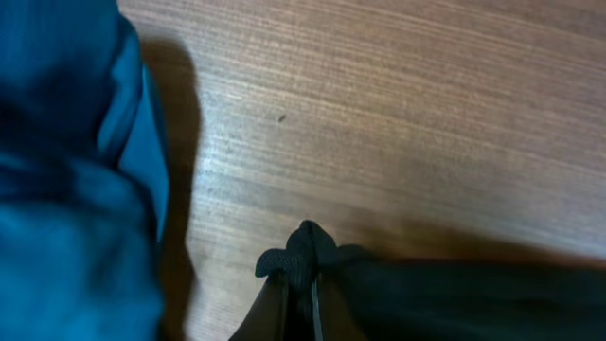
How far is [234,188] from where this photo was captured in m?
0.173

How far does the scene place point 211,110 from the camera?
0.175 meters

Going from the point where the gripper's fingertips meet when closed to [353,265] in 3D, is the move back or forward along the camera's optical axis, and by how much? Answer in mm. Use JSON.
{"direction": "forward", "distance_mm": 73}

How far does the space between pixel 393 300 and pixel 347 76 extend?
129mm

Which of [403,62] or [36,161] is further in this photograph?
[403,62]

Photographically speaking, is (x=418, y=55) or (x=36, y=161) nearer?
(x=36, y=161)

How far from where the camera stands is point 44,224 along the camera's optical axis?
123 mm

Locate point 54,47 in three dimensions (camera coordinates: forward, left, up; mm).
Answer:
(120, 98, 49)

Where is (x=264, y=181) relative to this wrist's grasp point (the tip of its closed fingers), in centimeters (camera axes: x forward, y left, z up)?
(7.8, 2.1, 2.8)

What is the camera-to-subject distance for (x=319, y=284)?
7.7cm

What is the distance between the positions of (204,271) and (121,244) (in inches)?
1.89

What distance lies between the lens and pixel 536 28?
17.1cm

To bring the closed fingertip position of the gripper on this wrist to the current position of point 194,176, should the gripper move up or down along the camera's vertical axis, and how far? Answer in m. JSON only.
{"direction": "up", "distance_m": 0.031}

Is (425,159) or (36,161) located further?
(425,159)

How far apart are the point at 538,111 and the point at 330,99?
0.381 feet

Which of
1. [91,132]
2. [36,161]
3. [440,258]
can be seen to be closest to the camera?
[36,161]

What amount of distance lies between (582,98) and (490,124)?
0.174 feet

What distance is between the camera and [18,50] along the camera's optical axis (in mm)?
114

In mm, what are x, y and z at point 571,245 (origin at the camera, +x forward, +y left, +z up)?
(168, -148, -41)

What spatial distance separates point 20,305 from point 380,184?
0.568ft

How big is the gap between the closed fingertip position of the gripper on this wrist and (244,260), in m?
0.085

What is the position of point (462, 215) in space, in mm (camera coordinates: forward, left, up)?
(170, -88, -25)

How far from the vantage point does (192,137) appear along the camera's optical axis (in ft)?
0.574

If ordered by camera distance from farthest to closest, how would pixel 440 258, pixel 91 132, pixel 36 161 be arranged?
pixel 440 258 → pixel 91 132 → pixel 36 161

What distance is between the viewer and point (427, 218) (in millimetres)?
170

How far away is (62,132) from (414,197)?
175 millimetres

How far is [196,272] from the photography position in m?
0.173
